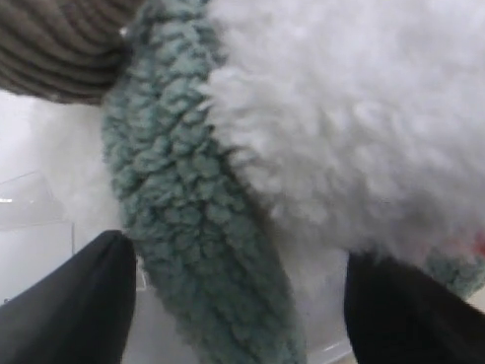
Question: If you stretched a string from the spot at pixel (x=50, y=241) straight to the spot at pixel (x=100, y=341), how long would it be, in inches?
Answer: about 4.9 in

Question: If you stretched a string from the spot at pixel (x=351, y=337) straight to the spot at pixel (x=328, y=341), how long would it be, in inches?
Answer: about 4.2 in

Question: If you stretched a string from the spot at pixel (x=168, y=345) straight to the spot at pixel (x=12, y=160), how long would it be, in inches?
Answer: about 4.2 in

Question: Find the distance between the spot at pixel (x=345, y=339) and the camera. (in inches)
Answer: about 8.7 in

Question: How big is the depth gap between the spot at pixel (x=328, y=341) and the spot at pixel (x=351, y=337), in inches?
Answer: about 4.0 in

